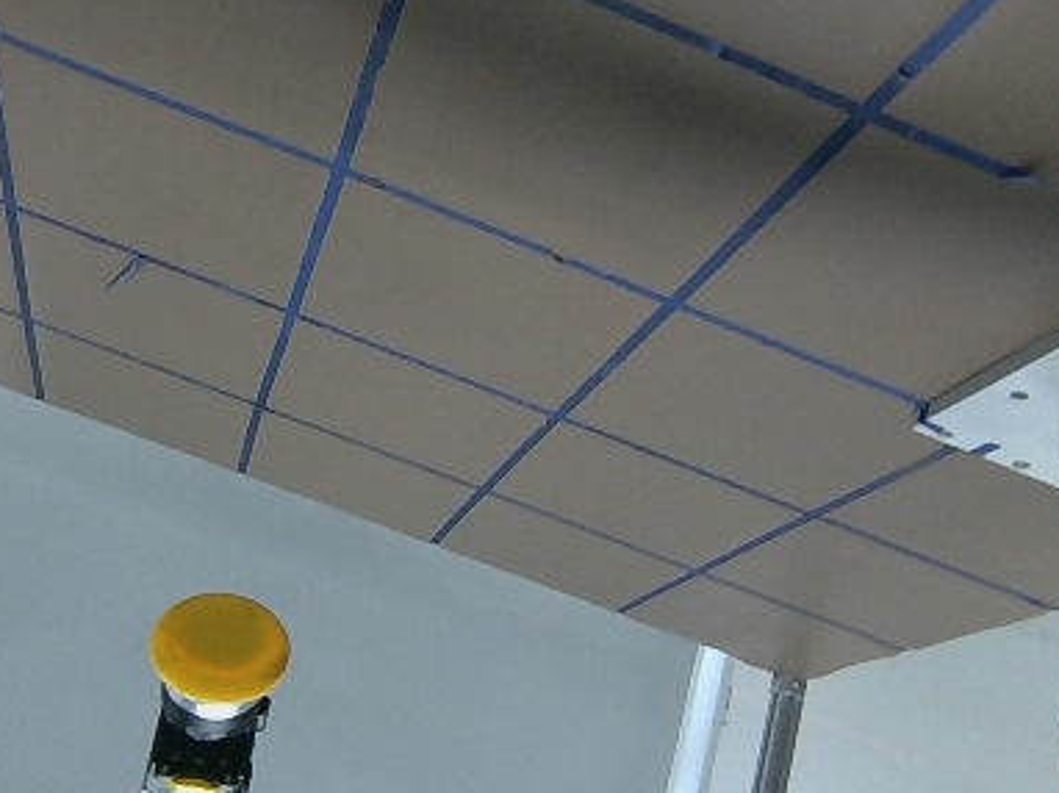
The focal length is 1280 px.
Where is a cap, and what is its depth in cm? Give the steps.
Location: (217, 641)
Edges: (151, 648), (289, 648)
Size in the image = 289 - 151 = 138 px
Actual size ~ 4.5 cm
Depth = focal length * actual size / size in the image = 1280 * 4.5 / 138 = 41.7 cm
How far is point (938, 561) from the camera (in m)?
1.129
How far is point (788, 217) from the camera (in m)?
0.742
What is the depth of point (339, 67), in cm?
73.9
